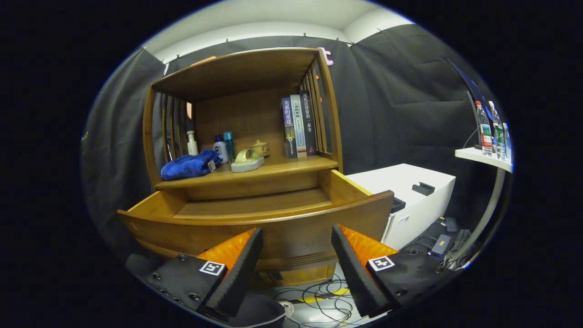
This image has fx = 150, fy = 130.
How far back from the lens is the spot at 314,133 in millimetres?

529 millimetres

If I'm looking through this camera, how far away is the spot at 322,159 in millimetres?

434 millimetres

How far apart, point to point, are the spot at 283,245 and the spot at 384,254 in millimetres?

117 millimetres

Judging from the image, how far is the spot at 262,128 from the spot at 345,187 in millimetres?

546 millimetres

